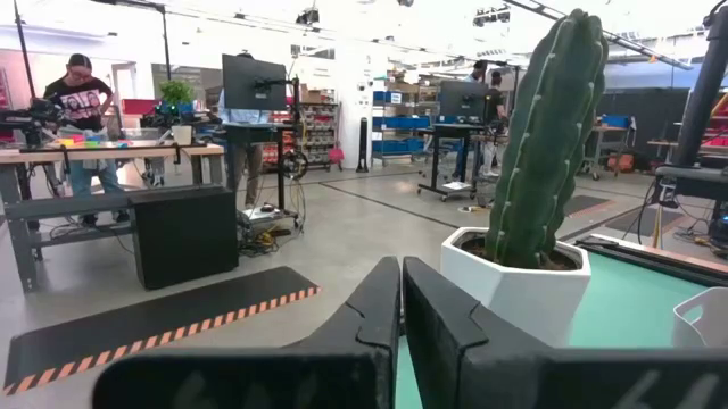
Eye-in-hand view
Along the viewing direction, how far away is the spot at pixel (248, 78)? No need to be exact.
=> That's 2.6 m.
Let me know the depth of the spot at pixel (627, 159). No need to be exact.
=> Around 5.7 m.
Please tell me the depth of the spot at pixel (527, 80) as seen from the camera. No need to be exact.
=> I'd say 0.3 m.
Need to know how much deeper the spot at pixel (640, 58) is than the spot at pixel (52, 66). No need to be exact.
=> Just about 0.9 m.
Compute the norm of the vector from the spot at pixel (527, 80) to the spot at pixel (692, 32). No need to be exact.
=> Somewhere around 6.5 m.
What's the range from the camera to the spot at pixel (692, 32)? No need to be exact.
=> Somewhere near 4.8 m.
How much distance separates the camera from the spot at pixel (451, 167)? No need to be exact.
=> That's 5.4 m.
